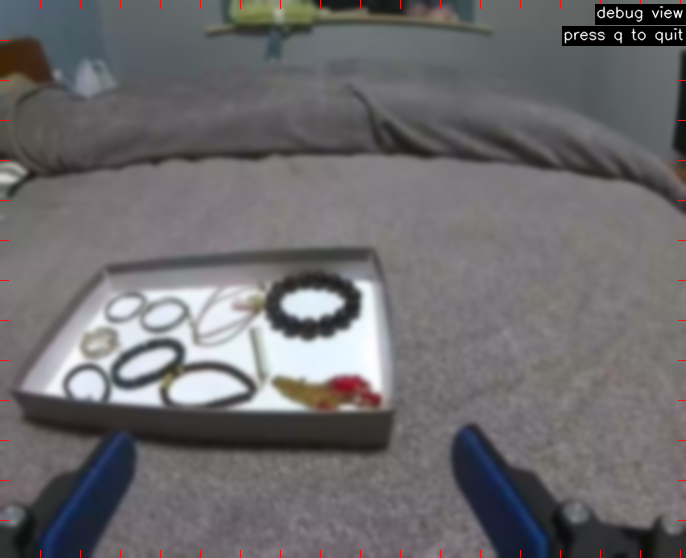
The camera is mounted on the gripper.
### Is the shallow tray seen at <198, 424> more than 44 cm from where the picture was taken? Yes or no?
No

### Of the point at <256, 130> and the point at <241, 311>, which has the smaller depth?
The point at <241, 311>

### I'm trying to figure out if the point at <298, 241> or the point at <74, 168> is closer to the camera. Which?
The point at <298, 241>

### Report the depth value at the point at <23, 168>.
79.9 cm

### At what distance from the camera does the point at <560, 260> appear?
40.9 cm

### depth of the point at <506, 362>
27.8 cm

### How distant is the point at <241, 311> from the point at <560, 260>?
35.6 cm

